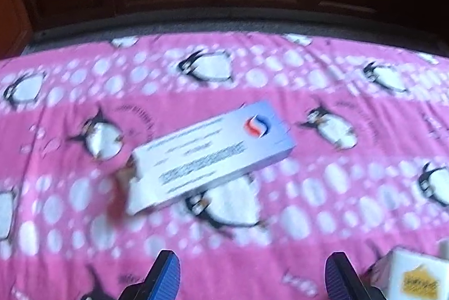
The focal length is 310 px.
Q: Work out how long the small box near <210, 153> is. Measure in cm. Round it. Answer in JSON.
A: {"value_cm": 12}
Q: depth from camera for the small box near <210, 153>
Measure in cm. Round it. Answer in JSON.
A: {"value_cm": 20}
